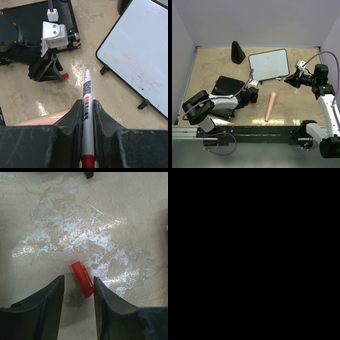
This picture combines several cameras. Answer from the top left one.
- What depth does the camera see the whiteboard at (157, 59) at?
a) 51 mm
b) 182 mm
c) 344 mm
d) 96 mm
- c
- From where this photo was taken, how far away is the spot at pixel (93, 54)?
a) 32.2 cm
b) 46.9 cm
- b
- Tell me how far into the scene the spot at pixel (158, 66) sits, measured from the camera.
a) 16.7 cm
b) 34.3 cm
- b
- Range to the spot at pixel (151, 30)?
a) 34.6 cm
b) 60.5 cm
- a
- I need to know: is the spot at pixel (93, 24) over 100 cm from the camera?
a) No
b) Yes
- a
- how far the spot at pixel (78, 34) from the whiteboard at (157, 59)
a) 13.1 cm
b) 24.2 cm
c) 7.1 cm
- b
